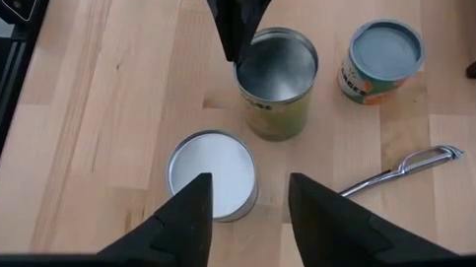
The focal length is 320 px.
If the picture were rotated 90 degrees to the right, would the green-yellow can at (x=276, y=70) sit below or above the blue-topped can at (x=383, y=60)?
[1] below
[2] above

2

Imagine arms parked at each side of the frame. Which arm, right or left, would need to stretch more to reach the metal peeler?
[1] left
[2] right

1

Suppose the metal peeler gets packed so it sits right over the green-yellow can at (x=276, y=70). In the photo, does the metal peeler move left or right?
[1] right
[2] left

2

